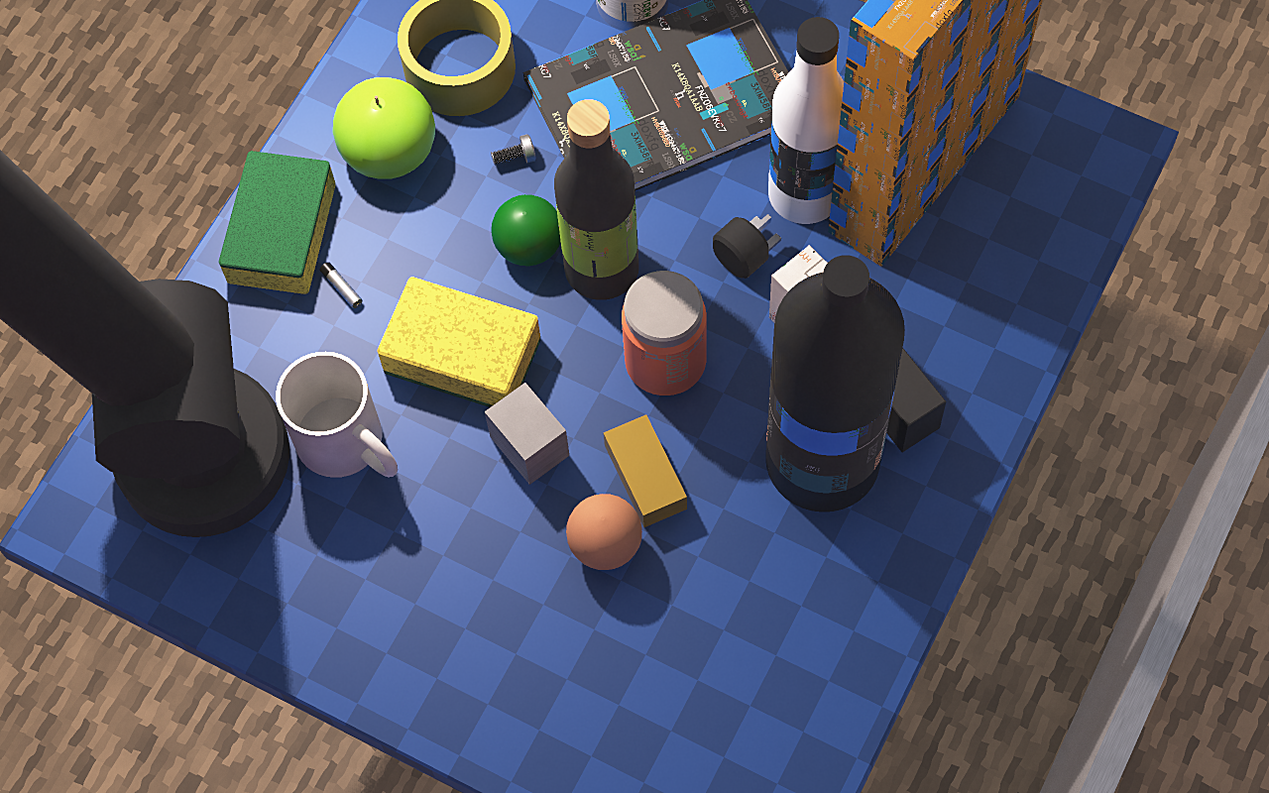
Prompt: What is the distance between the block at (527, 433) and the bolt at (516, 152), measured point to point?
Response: They're about 0.27 metres apart.

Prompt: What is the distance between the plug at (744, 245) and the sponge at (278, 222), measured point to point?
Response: They're about 0.37 metres apart.

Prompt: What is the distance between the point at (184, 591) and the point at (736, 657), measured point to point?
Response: They're about 0.42 metres apart.

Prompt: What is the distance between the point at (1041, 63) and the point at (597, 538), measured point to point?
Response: They're about 1.41 metres apart.

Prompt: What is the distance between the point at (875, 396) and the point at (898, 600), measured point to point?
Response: They're about 0.22 metres apart.

